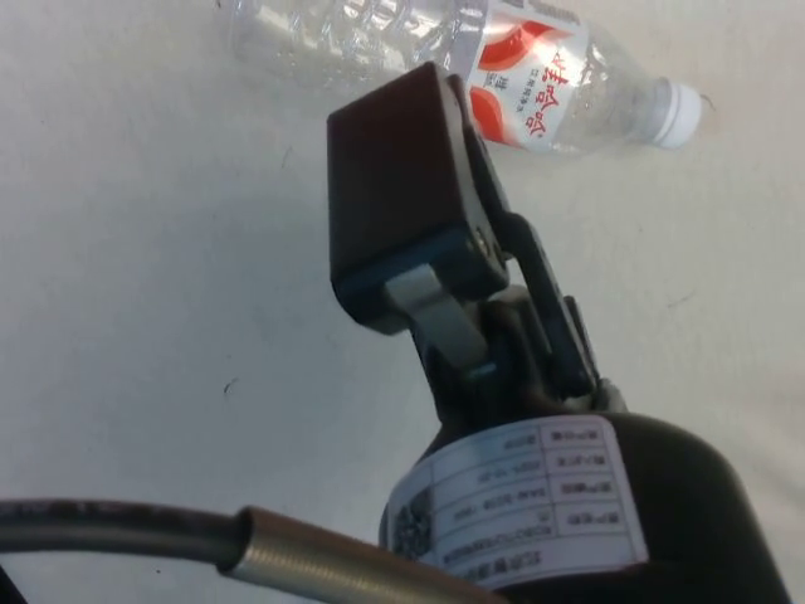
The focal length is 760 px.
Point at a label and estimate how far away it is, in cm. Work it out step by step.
Location: (523, 78)
Edge pixels: (476, 59), (575, 89)
Apparent size = √((575 - 476)² + (89 - 59)²) = 103 px
Physical size ≈ 4.7 cm
Distance = focal length × physical size / apparent size = 760 × 4.7 / 103 = 34.7 cm
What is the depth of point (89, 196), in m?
0.433
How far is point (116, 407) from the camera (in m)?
0.527
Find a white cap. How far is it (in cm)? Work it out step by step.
Location: (683, 116)
Edge pixels: (666, 114), (698, 122)
Apparent size = √((698 - 666)² + (122 - 114)²) = 33 px
Physical size ≈ 1.7 cm
Distance = focal length × physical size / apparent size = 760 × 1.7 / 33 = 39.2 cm
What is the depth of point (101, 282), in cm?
46.7
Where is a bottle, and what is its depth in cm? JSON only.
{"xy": [555, 87], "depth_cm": 34.7}
